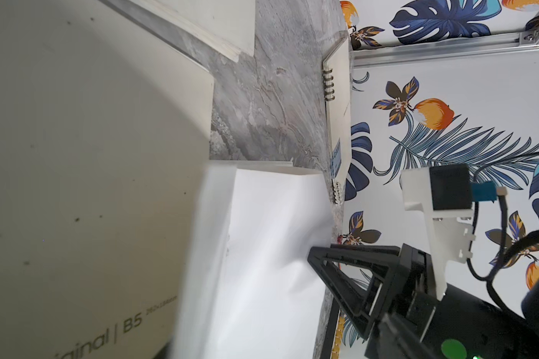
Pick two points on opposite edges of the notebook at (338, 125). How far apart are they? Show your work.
Real span ≈ 28.6 cm
Endpoints: (335, 45), (341, 202)
Apparent span = √((341 − 335)² + (202 − 45)²) = 157 px
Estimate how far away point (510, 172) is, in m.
0.568
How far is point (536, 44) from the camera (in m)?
0.550
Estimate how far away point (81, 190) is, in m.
0.098
